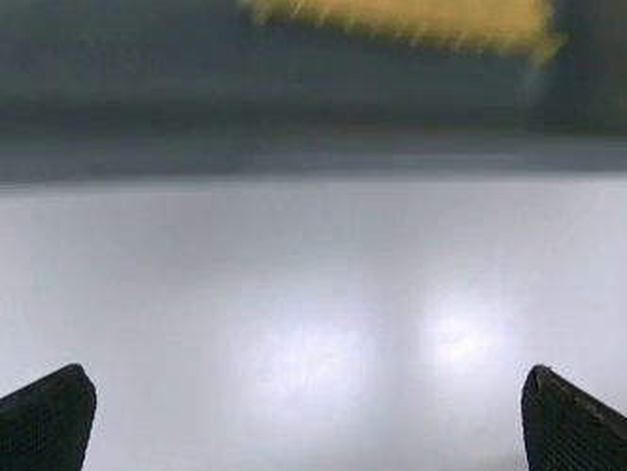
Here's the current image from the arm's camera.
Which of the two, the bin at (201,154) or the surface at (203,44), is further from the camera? the surface at (203,44)
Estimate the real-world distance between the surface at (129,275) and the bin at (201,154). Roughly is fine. 161 millimeters
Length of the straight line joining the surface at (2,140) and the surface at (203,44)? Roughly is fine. 177 millimeters
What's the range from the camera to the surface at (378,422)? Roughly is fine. 540 millimeters
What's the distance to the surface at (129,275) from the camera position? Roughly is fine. 448 millimeters
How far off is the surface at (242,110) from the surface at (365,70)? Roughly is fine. 85 millimeters
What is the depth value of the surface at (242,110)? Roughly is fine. 457 millimeters
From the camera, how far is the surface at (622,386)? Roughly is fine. 635 millimeters
